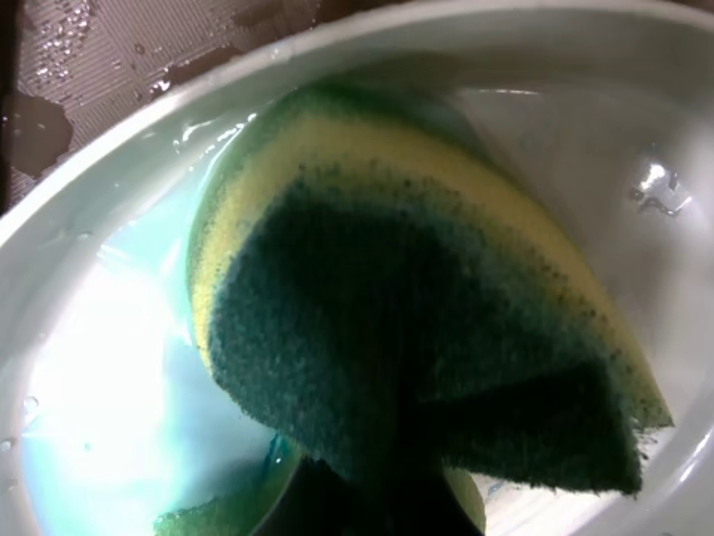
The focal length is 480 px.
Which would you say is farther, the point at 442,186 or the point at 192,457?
the point at 192,457

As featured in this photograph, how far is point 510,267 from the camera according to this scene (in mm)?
71

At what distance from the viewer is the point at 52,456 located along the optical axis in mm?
95

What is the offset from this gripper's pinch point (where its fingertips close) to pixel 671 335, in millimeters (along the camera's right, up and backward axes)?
(73, 18, -16)

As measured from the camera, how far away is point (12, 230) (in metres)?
0.07

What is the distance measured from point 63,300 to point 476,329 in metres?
0.07

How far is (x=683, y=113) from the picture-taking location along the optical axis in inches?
3.27

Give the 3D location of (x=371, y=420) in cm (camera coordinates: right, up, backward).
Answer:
(0.2, -2.3, -7.2)

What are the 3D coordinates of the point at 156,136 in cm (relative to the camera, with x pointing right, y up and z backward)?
(-2.7, 1.8, -6.7)

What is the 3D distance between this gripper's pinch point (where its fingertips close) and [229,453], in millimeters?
30

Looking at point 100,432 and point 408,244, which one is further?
point 100,432

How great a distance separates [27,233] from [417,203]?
0.06m

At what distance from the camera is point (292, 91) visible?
0.232ft

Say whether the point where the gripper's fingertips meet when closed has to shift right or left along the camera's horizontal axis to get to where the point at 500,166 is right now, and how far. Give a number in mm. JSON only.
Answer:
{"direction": "right", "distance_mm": 23}

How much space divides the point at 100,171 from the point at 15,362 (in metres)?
0.04

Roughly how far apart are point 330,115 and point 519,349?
4.3 cm

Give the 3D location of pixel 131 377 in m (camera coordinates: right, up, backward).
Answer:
(-0.042, -0.020, -0.091)

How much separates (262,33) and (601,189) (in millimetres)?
65

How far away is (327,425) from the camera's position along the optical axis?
72mm

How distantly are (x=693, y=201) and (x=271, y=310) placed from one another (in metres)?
0.09

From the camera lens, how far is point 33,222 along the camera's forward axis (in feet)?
0.22

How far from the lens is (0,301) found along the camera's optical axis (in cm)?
7.3

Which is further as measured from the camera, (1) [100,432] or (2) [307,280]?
(1) [100,432]

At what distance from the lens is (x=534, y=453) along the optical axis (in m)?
0.07
